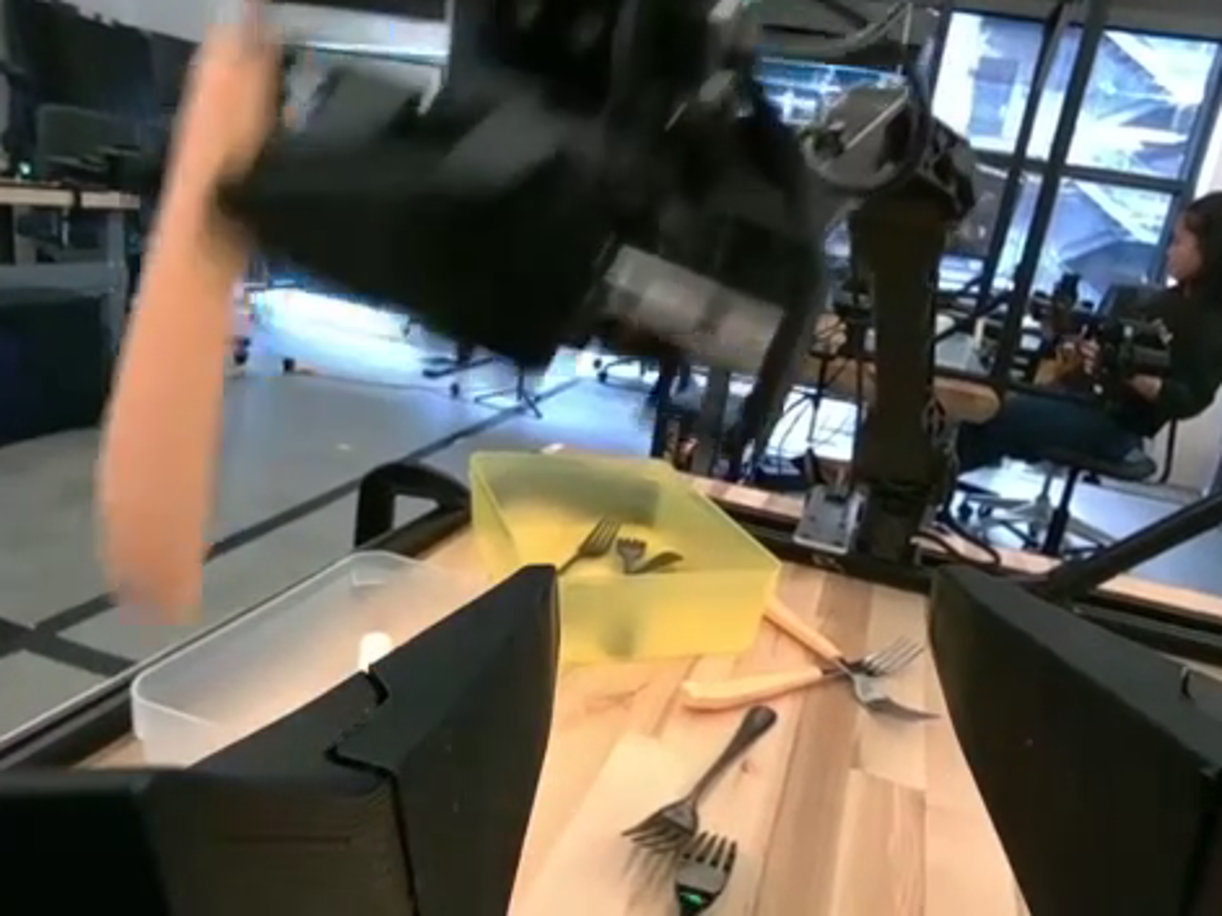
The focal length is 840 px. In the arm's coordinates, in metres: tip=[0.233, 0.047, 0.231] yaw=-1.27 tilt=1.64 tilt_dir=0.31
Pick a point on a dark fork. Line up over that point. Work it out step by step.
Dark fork: at (714, 852)
Going straight down, the gripper lands: below the image
Offset right in the image ≈ 0.054 m
Offset up in the image ≈ 0.239 m
Image right, in the arm's axes = (cos(yaw), sin(yaw)) = (cos(-1.27), sin(-1.27)) = (0.296, -0.955)
Image up, in the arm's axes = (-sin(yaw), cos(yaw)) = (0.955, 0.296)
Move = offset right · image right + offset up · image up = 0.054 · (0.296, -0.955) + 0.239 · (0.955, 0.296) = (0.244, 0.019) m
Target = tip + move = (0.233, 0.047) + (0.244, 0.019) = (0.477, 0.066) m
Length of the move = √(0.244² + 0.019²) = 0.245 m
Lined up already (within 0.02 m)? 0.245 ≥ 0.02, so no
